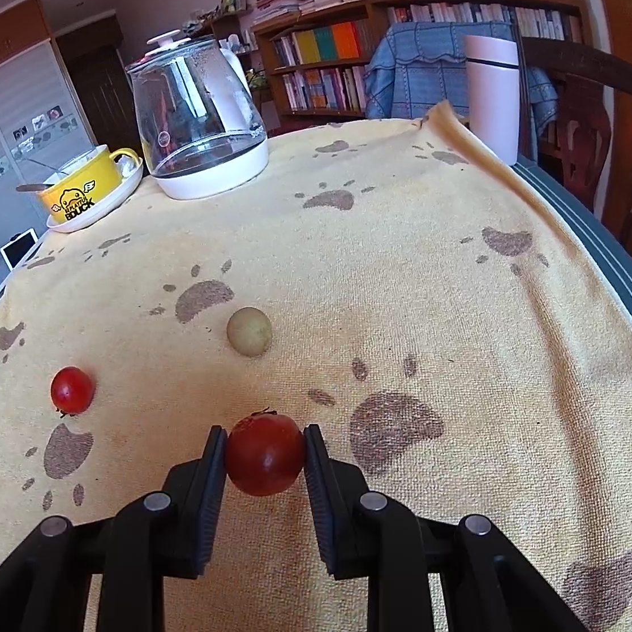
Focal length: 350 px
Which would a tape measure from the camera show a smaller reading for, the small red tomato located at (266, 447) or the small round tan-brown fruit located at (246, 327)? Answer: the small red tomato
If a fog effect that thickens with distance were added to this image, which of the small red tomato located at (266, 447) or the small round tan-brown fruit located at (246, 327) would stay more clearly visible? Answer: the small red tomato
